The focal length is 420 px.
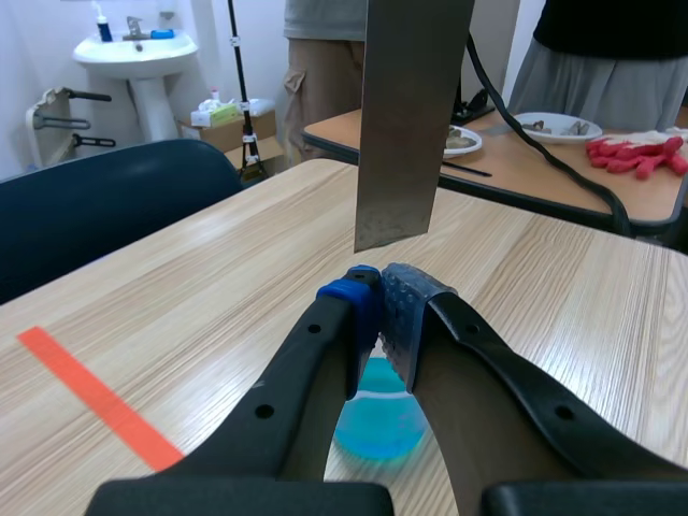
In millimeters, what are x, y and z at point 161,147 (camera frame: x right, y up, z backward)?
(-282, 181, -639)

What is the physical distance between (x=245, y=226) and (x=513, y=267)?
348 millimetres

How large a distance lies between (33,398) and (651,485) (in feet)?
1.390

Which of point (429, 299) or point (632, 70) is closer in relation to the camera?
point (429, 299)

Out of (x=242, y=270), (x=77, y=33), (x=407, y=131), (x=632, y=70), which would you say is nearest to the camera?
(x=407, y=131)

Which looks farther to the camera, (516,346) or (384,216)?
(516,346)

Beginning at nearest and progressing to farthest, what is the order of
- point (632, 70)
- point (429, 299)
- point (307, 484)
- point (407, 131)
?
point (307, 484)
point (429, 299)
point (407, 131)
point (632, 70)

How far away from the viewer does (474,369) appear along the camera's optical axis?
3.30 inches

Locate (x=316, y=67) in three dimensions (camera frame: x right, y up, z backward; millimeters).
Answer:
(-89, 576, -1215)

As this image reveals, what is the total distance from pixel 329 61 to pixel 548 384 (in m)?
1.283

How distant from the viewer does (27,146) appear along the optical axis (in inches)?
75.18

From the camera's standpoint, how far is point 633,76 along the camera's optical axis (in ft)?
3.106

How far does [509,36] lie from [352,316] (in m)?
2.946

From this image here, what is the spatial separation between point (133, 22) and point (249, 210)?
6.920ft

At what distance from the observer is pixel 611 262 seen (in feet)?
1.629

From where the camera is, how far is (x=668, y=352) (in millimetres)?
379

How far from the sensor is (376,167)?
0.609ft

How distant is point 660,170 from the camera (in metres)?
0.712

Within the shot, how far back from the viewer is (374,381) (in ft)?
1.097

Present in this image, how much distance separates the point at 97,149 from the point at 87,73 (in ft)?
1.223

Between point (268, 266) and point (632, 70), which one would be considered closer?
point (268, 266)

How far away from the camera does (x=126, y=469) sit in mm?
293

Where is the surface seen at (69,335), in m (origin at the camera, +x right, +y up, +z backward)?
(-0.267, -0.067, -0.402)
